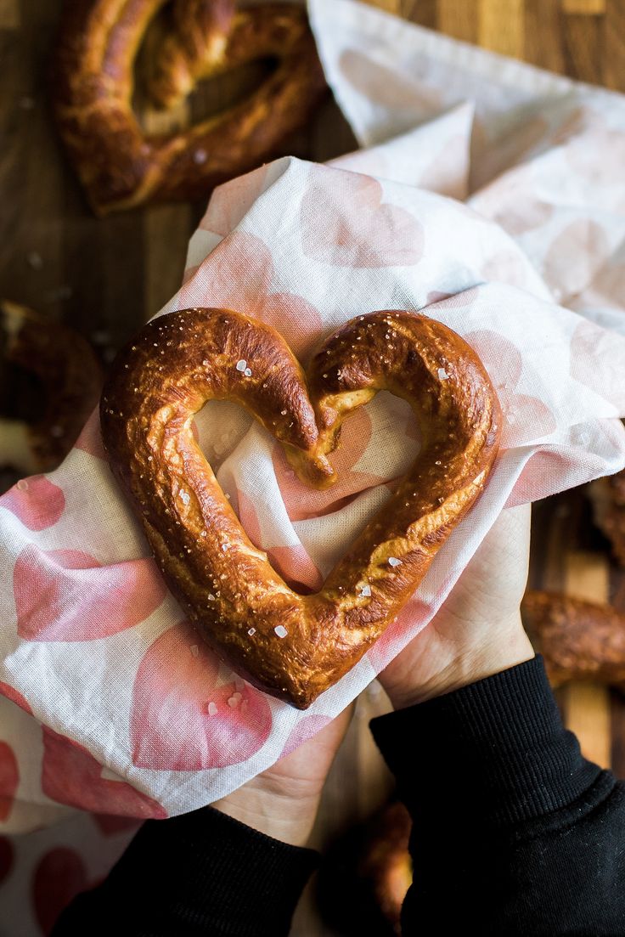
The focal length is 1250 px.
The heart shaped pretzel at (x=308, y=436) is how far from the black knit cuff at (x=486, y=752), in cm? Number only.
15.0
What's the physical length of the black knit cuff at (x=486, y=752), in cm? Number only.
8.7
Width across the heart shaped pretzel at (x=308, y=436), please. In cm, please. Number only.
14.2
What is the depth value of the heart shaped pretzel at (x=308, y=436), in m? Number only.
0.470
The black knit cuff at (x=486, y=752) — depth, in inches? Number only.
19.8
